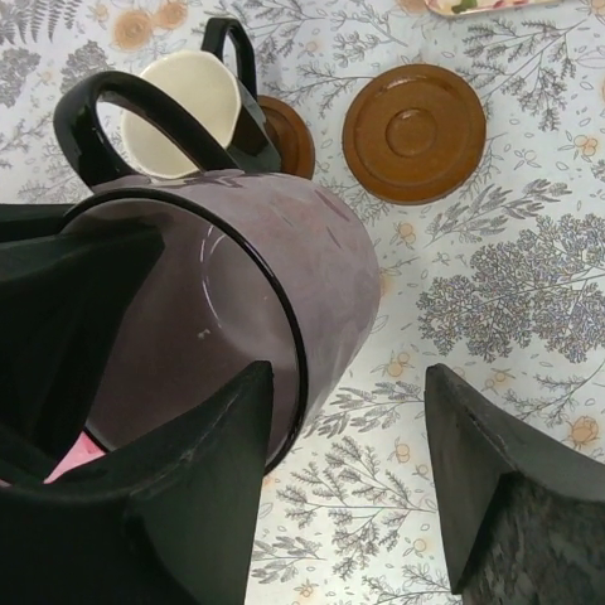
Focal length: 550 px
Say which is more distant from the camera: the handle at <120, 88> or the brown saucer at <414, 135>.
The brown saucer
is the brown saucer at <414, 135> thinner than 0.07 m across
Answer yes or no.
No
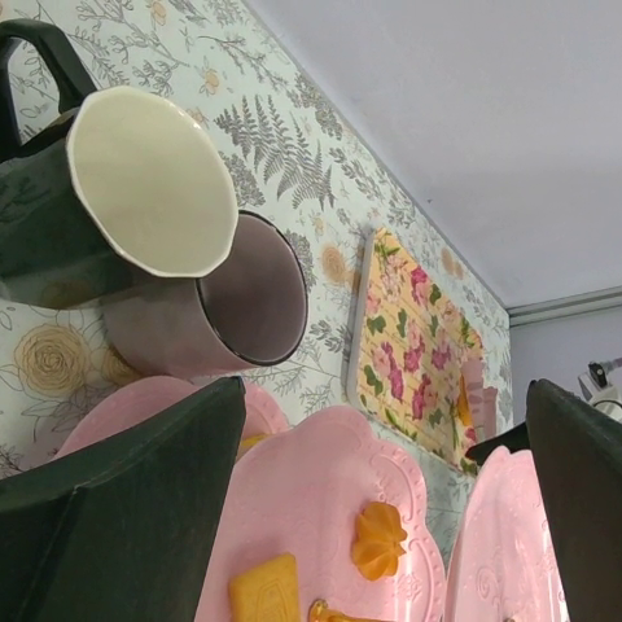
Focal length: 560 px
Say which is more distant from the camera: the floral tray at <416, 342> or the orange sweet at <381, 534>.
The floral tray
